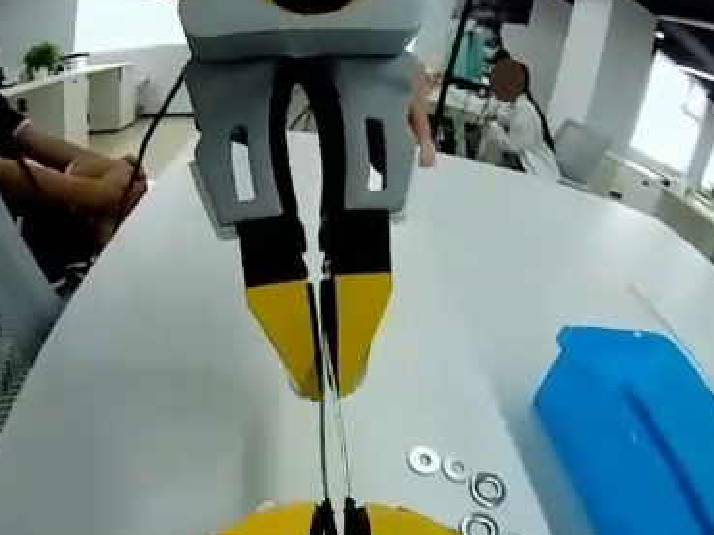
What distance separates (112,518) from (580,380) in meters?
0.23

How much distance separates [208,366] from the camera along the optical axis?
0.20 m

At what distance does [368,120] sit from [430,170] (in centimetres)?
53.2

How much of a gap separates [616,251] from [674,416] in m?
0.40

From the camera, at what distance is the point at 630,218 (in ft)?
2.63

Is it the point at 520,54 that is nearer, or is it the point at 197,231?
the point at 197,231

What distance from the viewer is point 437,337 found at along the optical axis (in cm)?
26.6

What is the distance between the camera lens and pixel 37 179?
52.9 centimetres

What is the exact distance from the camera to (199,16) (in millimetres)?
99

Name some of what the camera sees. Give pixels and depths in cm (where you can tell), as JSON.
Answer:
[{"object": "tweezers", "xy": [324, 447]}, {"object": "blue container", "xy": [630, 516], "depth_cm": 12.9}]

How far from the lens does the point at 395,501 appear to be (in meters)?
0.15

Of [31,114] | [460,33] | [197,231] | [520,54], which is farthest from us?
[520,54]

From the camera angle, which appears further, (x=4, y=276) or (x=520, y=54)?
(x=520, y=54)

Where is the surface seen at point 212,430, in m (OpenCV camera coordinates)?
(-0.067, 0.074, 0.169)

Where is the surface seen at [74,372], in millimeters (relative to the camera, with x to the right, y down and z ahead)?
(-153, 52, 176)

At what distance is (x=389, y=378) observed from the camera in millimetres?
223

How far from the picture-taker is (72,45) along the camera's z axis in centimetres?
324.7

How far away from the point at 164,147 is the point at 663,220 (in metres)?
3.98
